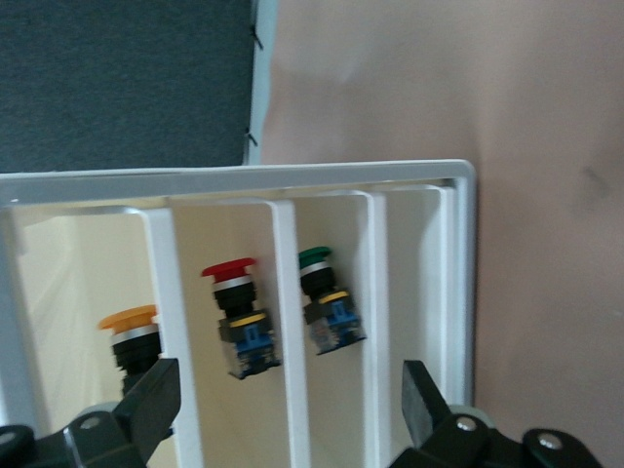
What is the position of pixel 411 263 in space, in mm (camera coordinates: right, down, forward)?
(79, 21, 307)

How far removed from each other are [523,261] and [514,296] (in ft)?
0.09

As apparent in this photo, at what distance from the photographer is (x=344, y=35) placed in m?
0.41

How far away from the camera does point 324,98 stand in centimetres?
46.1

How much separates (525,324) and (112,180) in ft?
0.87

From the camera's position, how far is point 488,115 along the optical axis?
26.8 cm

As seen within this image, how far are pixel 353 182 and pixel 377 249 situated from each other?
5.0 cm

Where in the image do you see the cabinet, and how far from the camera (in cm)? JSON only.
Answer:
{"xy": [458, 274], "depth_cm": 28.5}

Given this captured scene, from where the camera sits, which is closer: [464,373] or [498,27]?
[498,27]

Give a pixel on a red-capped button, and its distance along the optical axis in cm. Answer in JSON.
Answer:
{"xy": [236, 312], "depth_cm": 25.4}

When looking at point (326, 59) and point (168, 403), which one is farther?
point (326, 59)

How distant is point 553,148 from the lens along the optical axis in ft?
0.76

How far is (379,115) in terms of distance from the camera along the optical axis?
37.3 centimetres

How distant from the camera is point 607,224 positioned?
8.27 inches

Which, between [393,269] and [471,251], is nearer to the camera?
[471,251]

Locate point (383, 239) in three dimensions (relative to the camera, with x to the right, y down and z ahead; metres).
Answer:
(0.045, 0.001, 0.249)

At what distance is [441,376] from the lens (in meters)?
0.30

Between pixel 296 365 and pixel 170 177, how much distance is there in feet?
0.43

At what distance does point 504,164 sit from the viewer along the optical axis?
0.26 m
